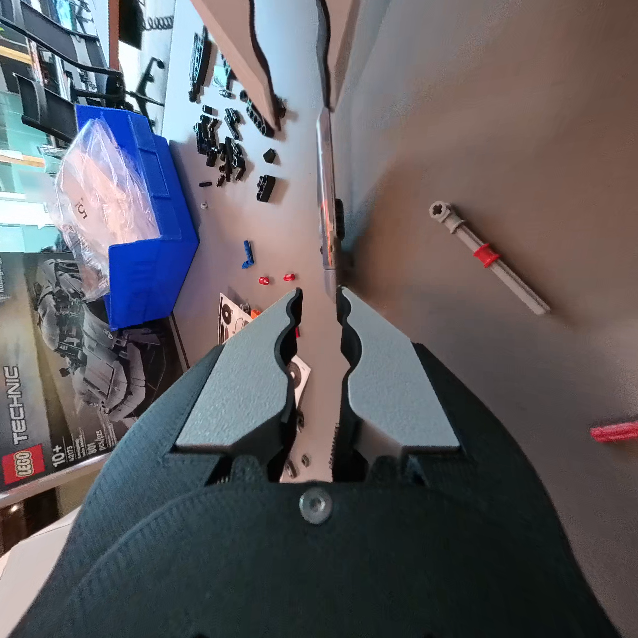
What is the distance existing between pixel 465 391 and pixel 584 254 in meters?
0.07

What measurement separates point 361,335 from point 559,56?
4.58 inches

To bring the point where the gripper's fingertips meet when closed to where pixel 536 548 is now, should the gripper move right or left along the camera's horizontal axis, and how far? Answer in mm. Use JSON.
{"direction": "right", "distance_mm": 38}

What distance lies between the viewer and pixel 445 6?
114mm

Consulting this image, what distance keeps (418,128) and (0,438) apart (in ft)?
2.05

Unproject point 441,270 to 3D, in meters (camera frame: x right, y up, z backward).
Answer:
(0.060, 0.024, -0.131)

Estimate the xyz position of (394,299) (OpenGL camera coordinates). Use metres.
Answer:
(0.043, 0.011, -0.153)

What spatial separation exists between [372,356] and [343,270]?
0.332 feet

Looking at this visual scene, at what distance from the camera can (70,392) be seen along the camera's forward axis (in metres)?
0.44

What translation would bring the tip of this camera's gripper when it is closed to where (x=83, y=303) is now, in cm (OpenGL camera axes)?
(-43.8, 1.4, -34.7)

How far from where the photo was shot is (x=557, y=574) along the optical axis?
44 mm

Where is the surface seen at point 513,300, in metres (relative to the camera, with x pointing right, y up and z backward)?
(0.081, 0.008, -0.111)

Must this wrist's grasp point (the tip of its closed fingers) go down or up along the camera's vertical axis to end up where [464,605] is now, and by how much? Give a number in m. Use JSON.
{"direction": "down", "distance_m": 0.057}

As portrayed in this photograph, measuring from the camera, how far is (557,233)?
3.86 inches

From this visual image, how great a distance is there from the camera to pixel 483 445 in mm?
63

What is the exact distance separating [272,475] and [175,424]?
23.9cm

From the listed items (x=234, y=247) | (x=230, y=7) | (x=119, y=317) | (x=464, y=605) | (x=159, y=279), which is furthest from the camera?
(x=119, y=317)

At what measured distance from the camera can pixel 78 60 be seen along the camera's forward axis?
207.8 cm

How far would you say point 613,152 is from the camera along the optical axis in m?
0.09

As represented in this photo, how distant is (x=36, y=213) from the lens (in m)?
4.72

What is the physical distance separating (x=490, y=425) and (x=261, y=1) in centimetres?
30.9

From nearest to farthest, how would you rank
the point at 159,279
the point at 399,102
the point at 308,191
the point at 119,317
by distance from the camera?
1. the point at 399,102
2. the point at 308,191
3. the point at 159,279
4. the point at 119,317

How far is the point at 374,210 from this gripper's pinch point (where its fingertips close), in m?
0.06

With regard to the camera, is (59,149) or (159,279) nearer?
(159,279)

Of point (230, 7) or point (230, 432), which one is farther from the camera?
point (230, 7)

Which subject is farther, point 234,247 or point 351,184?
point 234,247

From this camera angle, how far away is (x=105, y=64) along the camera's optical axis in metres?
2.17
